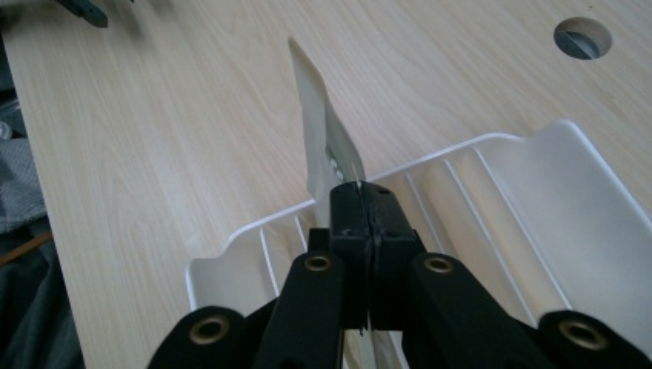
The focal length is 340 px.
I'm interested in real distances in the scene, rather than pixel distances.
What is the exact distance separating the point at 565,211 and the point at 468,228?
0.216 ft

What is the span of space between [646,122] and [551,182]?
0.14 metres

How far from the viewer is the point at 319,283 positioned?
0.07 metres

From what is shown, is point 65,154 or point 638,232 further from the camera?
point 65,154

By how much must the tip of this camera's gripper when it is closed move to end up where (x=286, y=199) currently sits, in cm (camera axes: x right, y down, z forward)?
(-4.2, 0.6, 17.9)

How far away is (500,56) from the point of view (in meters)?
0.31

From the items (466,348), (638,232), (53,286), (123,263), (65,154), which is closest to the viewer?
(466,348)

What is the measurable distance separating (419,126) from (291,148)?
0.12 meters

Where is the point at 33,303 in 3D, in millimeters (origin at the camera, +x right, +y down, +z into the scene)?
(-328, 134, 373)

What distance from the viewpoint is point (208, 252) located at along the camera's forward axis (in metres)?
0.28

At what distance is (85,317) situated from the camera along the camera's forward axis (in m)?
0.28

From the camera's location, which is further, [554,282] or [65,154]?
[65,154]

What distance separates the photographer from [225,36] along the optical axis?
0.36 meters

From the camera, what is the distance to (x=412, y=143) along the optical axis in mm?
295

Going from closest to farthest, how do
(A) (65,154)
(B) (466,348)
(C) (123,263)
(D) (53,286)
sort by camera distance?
1. (B) (466,348)
2. (C) (123,263)
3. (A) (65,154)
4. (D) (53,286)

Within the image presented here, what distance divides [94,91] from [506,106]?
41.4 centimetres

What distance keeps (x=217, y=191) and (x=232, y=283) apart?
0.08 m

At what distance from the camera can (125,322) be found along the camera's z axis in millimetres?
273

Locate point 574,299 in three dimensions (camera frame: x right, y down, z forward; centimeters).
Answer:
(17.8, 8.2, 23.7)

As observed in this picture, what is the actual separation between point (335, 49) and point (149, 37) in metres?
0.21

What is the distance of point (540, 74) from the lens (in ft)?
0.99

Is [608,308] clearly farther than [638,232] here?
Yes

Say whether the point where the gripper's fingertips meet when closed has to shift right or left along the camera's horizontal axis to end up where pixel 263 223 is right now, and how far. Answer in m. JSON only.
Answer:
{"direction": "left", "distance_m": 0.052}

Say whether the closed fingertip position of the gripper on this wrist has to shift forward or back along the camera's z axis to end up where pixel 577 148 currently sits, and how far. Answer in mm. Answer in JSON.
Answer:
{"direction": "forward", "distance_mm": 78}

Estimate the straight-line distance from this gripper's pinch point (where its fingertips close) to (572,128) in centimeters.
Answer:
15.7

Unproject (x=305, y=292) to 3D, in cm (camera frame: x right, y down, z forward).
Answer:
(-0.4, 2.1, 6.4)

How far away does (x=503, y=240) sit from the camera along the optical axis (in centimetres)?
25.7
